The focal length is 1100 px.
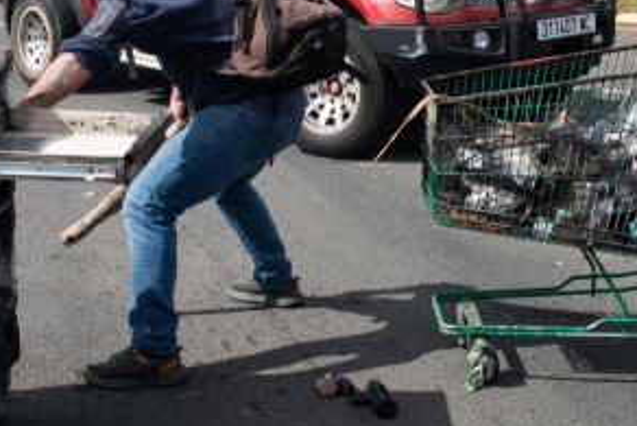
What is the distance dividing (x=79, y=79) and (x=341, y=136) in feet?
12.4

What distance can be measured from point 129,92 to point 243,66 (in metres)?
5.69

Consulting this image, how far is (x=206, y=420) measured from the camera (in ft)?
12.0

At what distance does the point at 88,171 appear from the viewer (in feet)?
9.55

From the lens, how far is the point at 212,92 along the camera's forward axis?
3.68 m

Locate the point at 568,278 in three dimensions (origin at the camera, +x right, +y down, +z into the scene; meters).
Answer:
(1.06, 0.27, 4.77)

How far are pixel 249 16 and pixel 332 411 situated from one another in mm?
1344

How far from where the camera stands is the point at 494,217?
156 inches

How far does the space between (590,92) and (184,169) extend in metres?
1.46

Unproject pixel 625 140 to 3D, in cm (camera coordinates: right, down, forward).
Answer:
(105, -25, 383)

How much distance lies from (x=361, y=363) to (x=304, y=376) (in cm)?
24

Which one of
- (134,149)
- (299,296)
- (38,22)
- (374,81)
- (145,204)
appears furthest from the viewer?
(38,22)

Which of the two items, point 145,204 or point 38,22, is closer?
point 145,204

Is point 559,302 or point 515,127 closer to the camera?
point 515,127

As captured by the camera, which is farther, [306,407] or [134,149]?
[306,407]

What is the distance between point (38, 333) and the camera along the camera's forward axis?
4341mm

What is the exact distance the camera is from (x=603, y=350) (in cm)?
431

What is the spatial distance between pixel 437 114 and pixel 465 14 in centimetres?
269

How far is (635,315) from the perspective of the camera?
4604 mm

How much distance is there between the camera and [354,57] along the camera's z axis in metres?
6.66

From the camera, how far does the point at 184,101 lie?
3.91 m

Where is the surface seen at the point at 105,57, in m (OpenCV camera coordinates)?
(-0.66, -0.48, 3.36)

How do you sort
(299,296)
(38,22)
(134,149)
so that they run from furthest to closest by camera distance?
(38,22) → (299,296) → (134,149)
